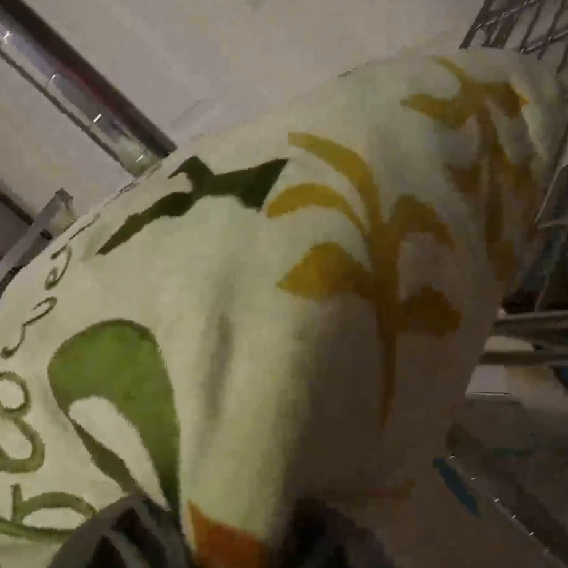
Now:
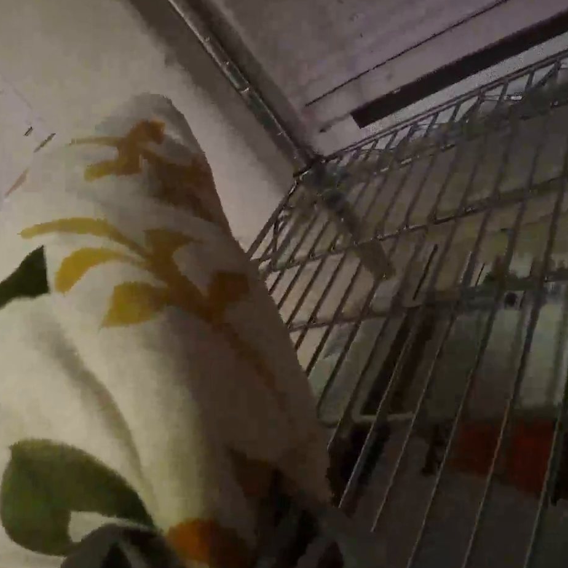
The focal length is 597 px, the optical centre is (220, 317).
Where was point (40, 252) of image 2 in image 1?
moved
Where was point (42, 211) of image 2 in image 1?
moved
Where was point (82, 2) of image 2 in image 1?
out of view
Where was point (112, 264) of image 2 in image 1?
moved
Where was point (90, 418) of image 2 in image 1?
moved
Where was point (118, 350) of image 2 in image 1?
moved
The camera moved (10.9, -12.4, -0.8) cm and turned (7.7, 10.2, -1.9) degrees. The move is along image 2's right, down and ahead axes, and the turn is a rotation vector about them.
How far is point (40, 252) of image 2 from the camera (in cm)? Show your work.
Match in image 1: it moved, so can't triangulate
Depth by eye ≈ 13.1 cm
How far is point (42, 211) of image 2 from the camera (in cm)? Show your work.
Match in image 1: it moved, so can't triangulate
Depth by eye ≈ 14.0 cm
